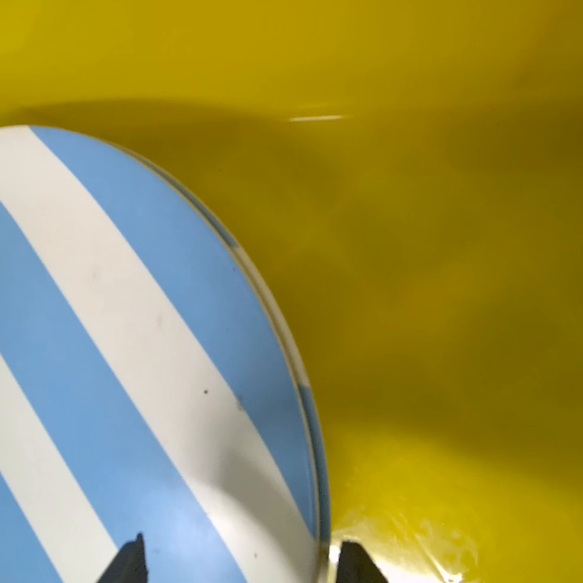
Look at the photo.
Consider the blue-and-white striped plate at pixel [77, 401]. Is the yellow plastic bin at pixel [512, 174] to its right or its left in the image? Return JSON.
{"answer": "right"}
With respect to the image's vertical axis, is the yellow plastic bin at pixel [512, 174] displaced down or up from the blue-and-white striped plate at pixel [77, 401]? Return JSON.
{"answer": "up"}
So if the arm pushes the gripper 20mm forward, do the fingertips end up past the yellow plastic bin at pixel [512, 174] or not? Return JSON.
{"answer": false}
